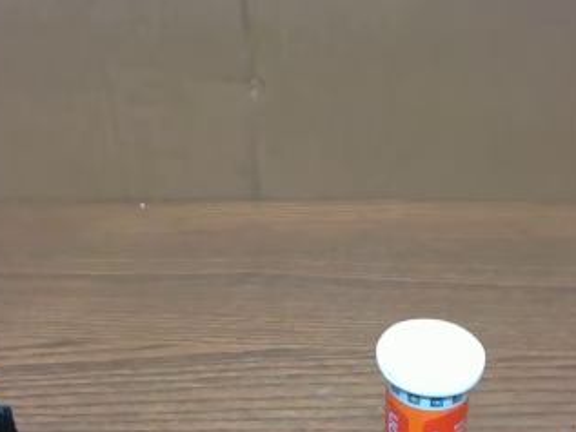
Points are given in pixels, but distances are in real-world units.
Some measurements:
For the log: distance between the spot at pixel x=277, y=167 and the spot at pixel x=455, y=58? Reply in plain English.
Best guess: 21.1 cm.
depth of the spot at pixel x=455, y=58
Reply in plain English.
Around 57.2 cm.
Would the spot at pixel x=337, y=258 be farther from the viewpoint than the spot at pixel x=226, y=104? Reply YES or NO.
NO
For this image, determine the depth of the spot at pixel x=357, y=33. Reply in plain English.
Close to 57.1 cm.
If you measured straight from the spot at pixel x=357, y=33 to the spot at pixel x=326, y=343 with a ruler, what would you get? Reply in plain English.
Estimated: 31.1 cm.
